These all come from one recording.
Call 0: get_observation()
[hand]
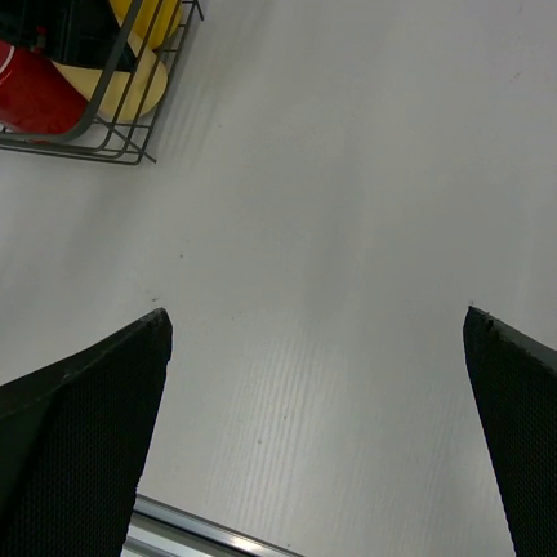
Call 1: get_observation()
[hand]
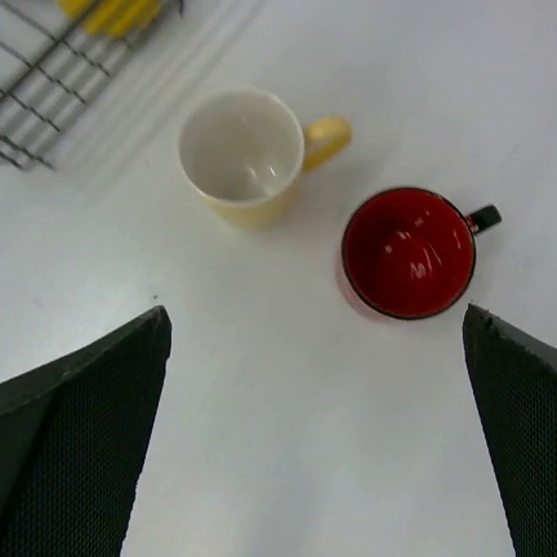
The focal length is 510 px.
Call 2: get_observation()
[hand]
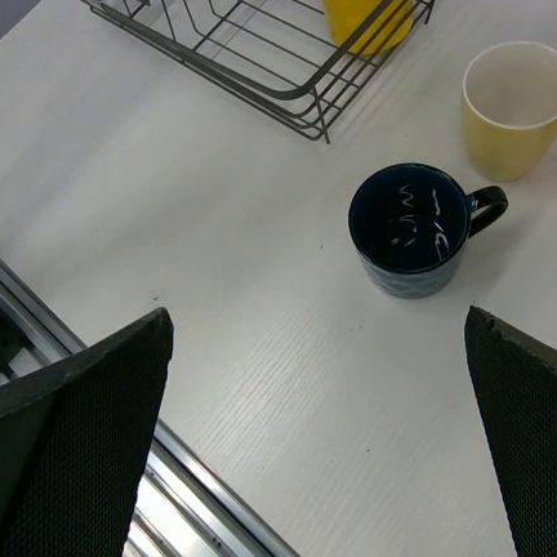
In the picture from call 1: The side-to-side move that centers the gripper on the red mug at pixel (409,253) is 7 centimetres right.
